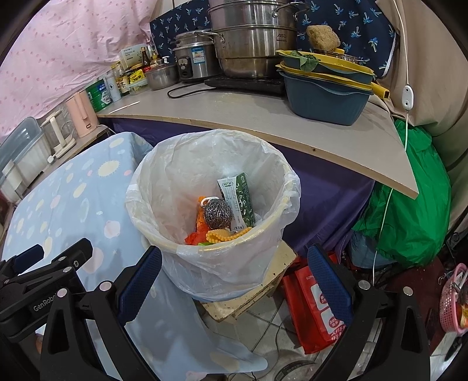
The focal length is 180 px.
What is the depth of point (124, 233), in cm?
24.1
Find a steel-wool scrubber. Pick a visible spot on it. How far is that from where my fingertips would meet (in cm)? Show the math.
Where the fingertips would meet: pixel (236, 247), depth: about 12.9 cm
Steel-wool scrubber: pixel (218, 215), depth: about 34.5 cm
Forward = object depth - fingertip depth = 34.5 - 12.9 = 21.6 cm
Right of the fingertips: about -3.3 cm
Down from the fingertips: about -0.1 cm
Distance = sqrt(forward^2 + right^2 + down^2) = sqrt(21.6^2 + (-3.3)^2 + (-0.1)^2) = 21.9 cm
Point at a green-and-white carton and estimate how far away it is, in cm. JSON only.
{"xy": [238, 201], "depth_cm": 36.3}
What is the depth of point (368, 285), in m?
0.060
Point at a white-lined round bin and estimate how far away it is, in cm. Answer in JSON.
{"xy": [164, 217], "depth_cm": 32.7}
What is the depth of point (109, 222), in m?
0.254
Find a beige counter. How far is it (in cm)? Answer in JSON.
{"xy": [263, 126], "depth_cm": 33.1}
